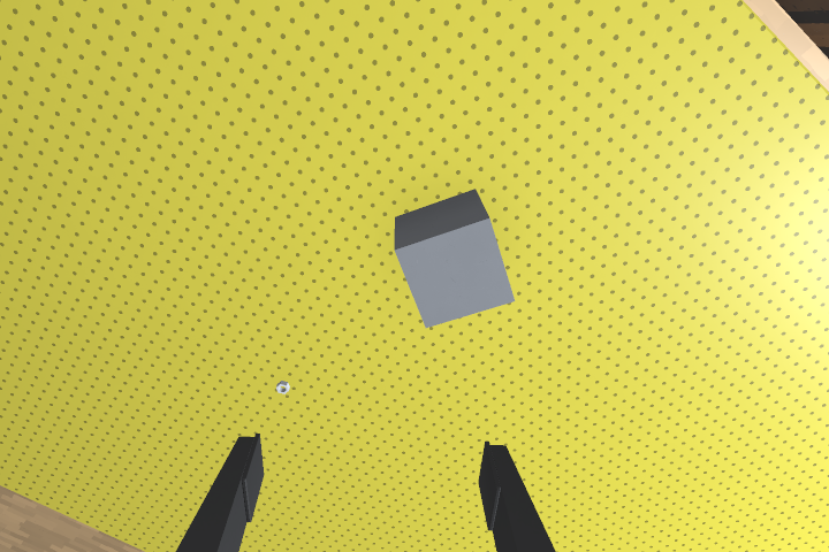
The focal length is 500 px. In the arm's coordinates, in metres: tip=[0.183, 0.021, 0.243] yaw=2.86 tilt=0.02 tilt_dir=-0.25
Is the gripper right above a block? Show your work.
Block: at (451, 259)
Where the gripper would land: (386, 212)
Error right in the image ~ 0.042 m
Error up in the image ~ -0.009 m
Image right, in the arm's axes = (cos(yaw), sin(yaw)) = (cos(2.86), sin(2.86)) = (-0.961, 0.278)
Image up, in the arm's axes = (-sin(yaw), cos(yaw)) = (-0.278, -0.961)
Move = error right * image right + error up * image up = 0.042 * (-0.961, 0.278) + (-0.009) * (-0.278, -0.961) = (-0.038, 0.020) m
Goal = tip + move = (0.183, 0.021) + (-0.038, 0.020) = (0.145, 0.041) m
Distance to move = sqrt((-0.038)**2 + 0.020**2) = 0.043 m
Lined up (within 0.02 m)? 0.043 >= 0.02, so no
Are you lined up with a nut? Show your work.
Nut: at (281, 389)
Where the gripper would land: (386, 212)
Error right in the image ~ -0.083 m
Error up in the image ~ -0.162 m
Image right, in the arm's axes = (cos(yaw), sin(yaw)) = (cos(2.86), sin(2.86)) = (-0.961, 0.278)
Image up, in the arm's axes = (-sin(yaw), cos(yaw)) = (-0.278, -0.961)
Move = error right * image right + error up * image up = -0.083 * (-0.961, 0.278) + (-0.162) * (-0.278, -0.961) = (0.125, 0.133) m
Goal = tip + move = (0.183, 0.021) + (0.125, 0.133) = (0.308, 0.154) m
Distance to move = sqrt(0.125**2 + 0.133**2) = 0.183 m
Lined up (within 0.02 m)? 0.183 >= 0.02, so no
